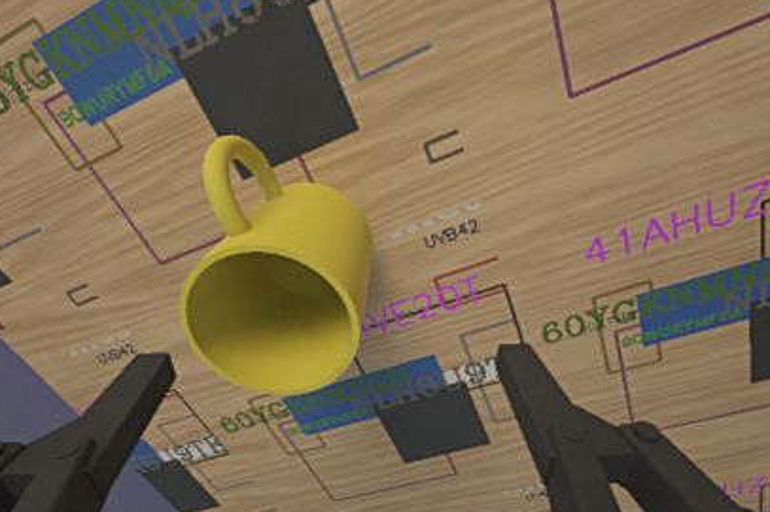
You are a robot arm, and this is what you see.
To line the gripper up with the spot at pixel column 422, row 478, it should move 5.3 cm to the right and 24.9 cm down.
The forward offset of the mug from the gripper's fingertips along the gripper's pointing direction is 13.0 cm.
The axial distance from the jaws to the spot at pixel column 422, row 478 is 13.7 cm.
